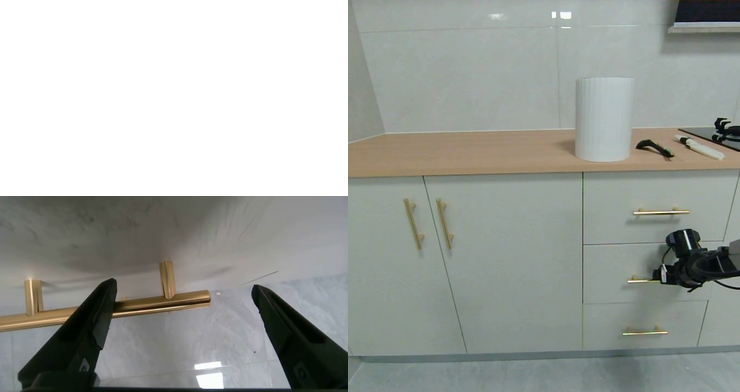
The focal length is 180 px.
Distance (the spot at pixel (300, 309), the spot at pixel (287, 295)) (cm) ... 5.1
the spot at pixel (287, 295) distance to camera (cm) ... 47.9
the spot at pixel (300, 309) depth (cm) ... 47.7
